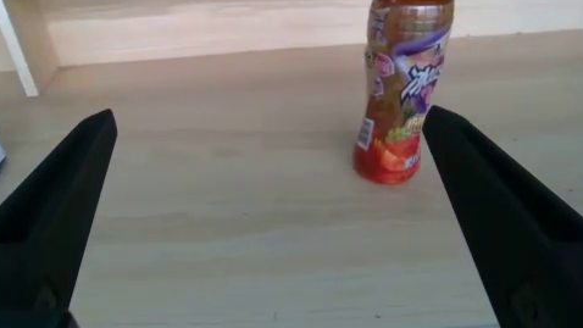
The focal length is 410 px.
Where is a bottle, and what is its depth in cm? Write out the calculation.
Location: (411, 7)
Edge pixels: (365, 55), (441, 66)
Size in the image = sqrt((441 - 365)^2 + (66 - 55)^2) = 77 px
Real size: about 5.9 cm
Distance from the camera = focal length * real size / size in the image = 410 * 5.9 / 77 = 31.4 cm
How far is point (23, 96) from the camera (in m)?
0.593
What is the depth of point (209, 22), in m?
0.621
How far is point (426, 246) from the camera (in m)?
0.336
